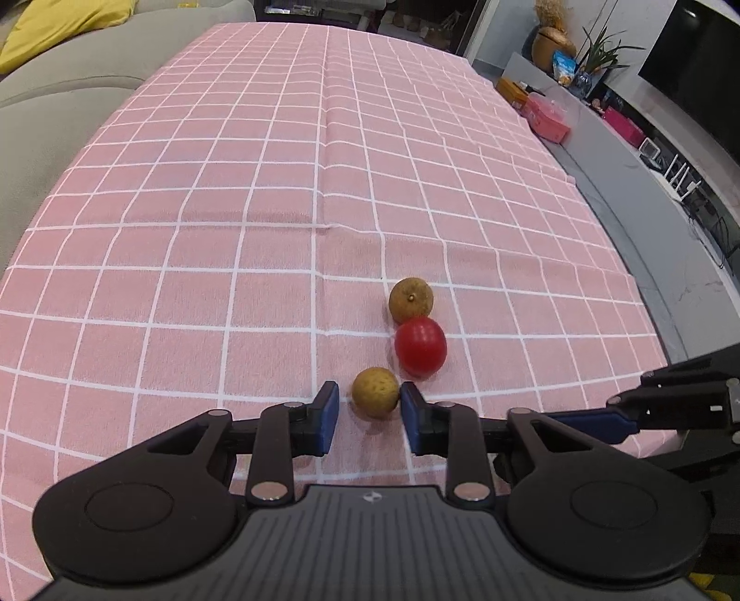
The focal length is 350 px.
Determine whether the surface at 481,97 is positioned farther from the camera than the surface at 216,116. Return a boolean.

True

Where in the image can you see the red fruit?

420,346

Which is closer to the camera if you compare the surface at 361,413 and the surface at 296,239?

The surface at 361,413

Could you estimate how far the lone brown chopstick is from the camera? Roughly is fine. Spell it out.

Not in this picture

